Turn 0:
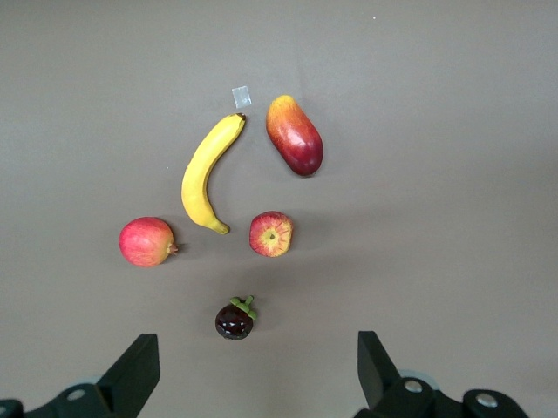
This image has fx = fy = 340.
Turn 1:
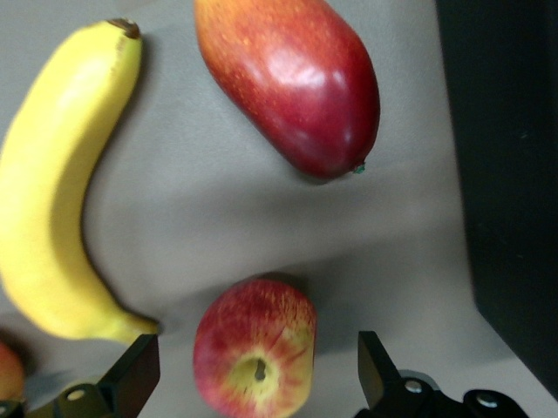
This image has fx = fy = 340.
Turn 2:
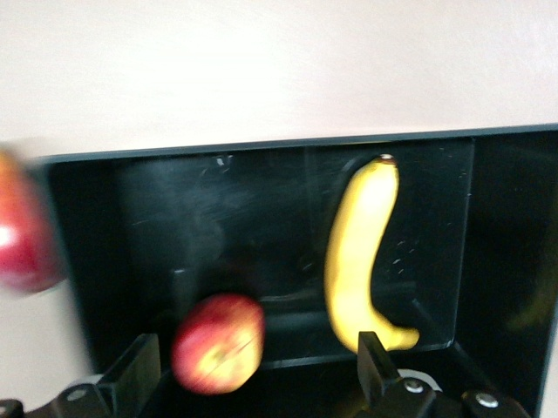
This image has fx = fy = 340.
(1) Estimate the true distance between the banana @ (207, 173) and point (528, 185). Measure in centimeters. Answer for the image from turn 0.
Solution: About 51.4 centimetres, straight-line.
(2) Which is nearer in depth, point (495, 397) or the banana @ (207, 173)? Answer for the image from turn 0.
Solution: Point (495, 397) is closer to the camera.
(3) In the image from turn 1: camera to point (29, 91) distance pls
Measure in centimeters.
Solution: That's 19.5 centimetres.
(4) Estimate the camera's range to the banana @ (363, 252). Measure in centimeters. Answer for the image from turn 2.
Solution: Roughly 27.9 centimetres from the viewpoint.
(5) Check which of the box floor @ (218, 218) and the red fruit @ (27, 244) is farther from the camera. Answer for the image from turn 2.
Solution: the box floor
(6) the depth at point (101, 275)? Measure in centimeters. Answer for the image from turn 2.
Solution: Maybe 24.2 centimetres.
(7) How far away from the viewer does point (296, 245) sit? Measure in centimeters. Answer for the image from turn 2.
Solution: The camera is 30.8 centimetres from point (296, 245).
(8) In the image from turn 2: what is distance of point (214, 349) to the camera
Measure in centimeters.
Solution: Looks like 25.7 centimetres.
